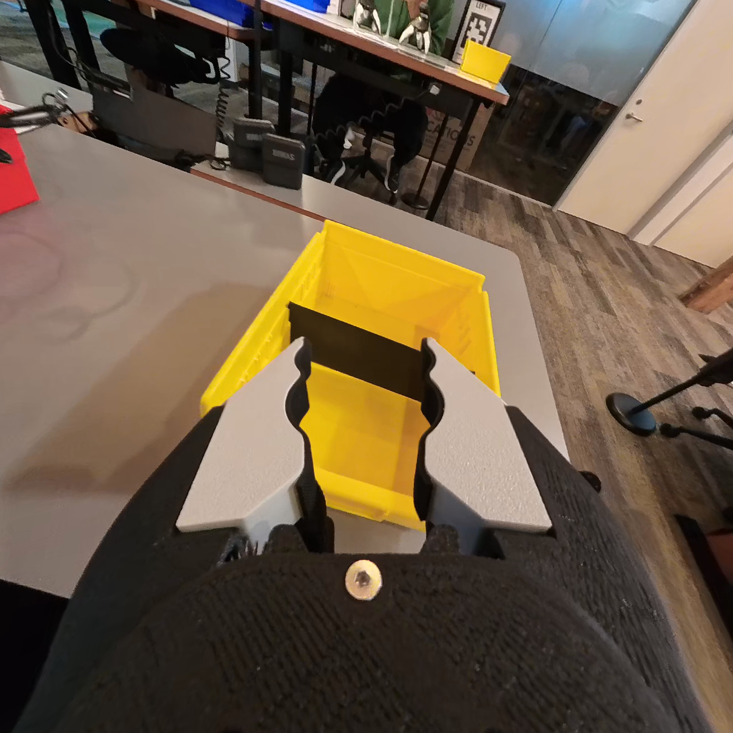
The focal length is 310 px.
In camera coordinates, the spot at (665, 311) has a depth of 2502 mm.
In terms of distance to the camera, between the spot at (571, 29) and the grey table at (139, 277) the larger belongs to the spot at (571, 29).
The grey table at (139, 277) and the yellow bin at (396, 285) sit about 323 mm from each other.
Measured from the camera, the yellow bin at (396, 285) is 414 mm away.
In camera coordinates, the black divider at (357, 349) has a depth of 323 mm.
From the look of it, the spot at (662, 681) is 43 mm from the camera.
